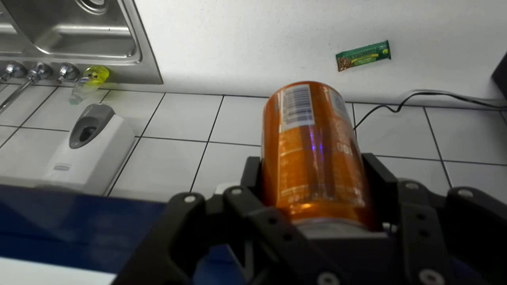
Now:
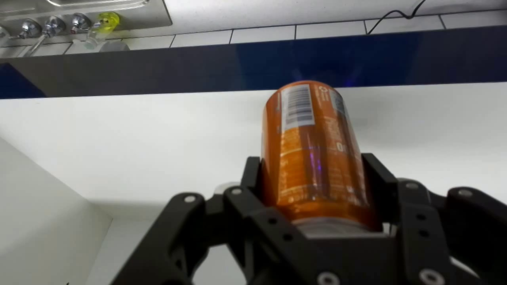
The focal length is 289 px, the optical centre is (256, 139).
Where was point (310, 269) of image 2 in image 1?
on the gripper
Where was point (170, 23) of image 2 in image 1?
[161, 83]
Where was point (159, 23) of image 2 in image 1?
[150, 81]
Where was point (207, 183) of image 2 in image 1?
out of view
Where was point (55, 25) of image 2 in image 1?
[42, 70]
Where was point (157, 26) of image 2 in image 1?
[147, 83]
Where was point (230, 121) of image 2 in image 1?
out of view
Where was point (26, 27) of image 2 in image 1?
[10, 70]
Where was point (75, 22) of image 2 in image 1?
[63, 71]
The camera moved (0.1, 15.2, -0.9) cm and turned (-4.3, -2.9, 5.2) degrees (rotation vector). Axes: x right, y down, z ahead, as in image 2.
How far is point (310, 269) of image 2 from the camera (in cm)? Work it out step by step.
In image 1: it moves with the camera, so can't triangulate
Estimated depth ≈ 7.2 cm
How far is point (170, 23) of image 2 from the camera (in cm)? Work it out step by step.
In image 1: (161, 83)
Lens distortion: small
With the camera's turn undone = (161, 83) rotated by (4.3, 2.9, -5.2) degrees = (170, 69)
Disparity in y = 69 - 23 = 46 px
Pixels from centre = 69 - 139 = -70 px
Depth = (focal length · move down - pixels from centre · move ahead) / disparity = (289 · 15.2 - (-70) · (-0.9)) / 46 = (4392.8 - 63) / 46 = 4329.8 / 46 = 94.1 cm
